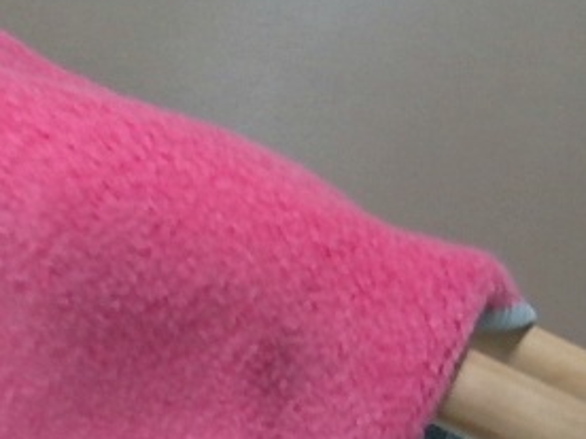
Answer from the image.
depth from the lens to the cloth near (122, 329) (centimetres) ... 13.7
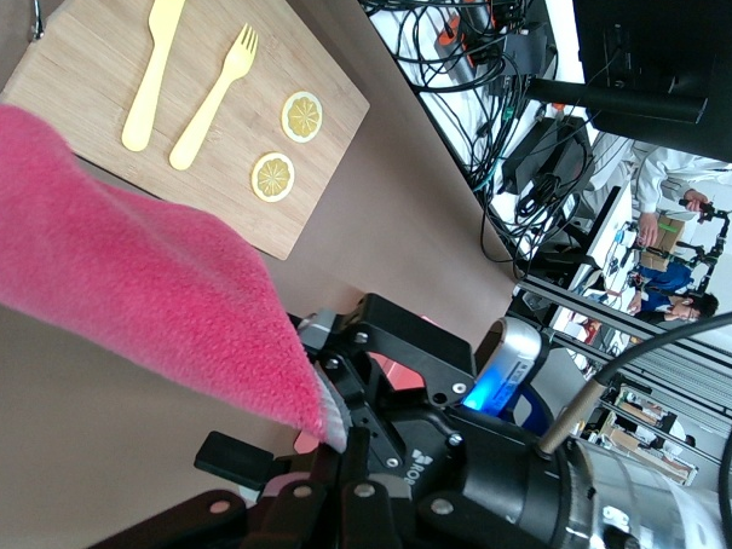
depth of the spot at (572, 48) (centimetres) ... 101.0
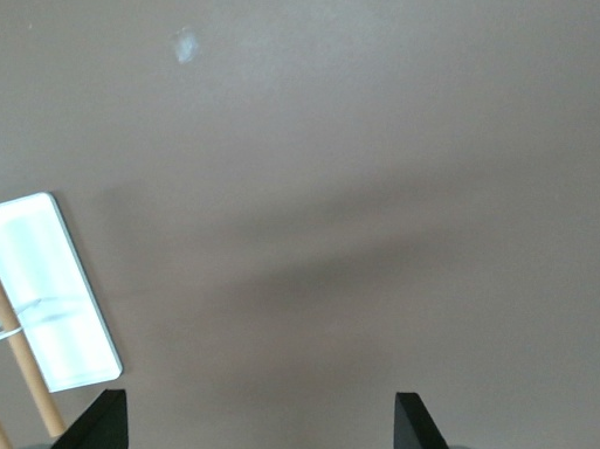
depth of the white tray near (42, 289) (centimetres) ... 52.1
